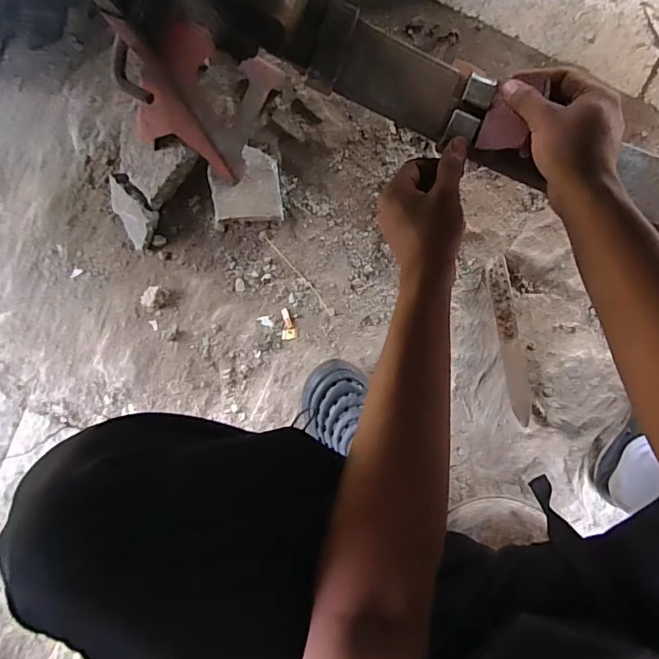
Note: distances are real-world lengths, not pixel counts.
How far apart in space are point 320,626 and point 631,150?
466 millimetres

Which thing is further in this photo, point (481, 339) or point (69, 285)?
point (69, 285)

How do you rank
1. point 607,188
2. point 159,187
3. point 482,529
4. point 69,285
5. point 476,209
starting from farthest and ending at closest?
point 69,285, point 159,187, point 476,209, point 482,529, point 607,188

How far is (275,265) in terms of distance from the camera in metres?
0.755

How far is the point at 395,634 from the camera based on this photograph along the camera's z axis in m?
0.309

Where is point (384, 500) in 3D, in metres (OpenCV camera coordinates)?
(0.040, 0.117, 0.341)

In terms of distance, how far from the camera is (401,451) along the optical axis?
353 millimetres

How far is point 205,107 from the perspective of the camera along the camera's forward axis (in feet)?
2.079

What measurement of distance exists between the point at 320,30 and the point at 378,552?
40.5 cm

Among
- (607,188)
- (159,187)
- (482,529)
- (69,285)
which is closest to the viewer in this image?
(607,188)

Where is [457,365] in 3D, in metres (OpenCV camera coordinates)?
(0.186, 0.050, 0.677)

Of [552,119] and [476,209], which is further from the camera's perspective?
[476,209]

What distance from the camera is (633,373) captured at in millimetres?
321

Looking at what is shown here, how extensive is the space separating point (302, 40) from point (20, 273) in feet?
2.175

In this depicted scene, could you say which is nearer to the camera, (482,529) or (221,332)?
(482,529)

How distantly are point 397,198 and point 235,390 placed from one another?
460mm

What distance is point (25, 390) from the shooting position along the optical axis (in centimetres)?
83.8

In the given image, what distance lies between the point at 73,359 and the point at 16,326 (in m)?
0.108

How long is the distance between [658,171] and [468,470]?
0.457 m

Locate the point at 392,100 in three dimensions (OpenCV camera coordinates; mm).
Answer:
(58, -206, 420)

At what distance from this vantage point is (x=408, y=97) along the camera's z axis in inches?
16.55

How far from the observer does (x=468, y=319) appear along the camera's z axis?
675 mm

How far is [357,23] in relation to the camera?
1.319ft
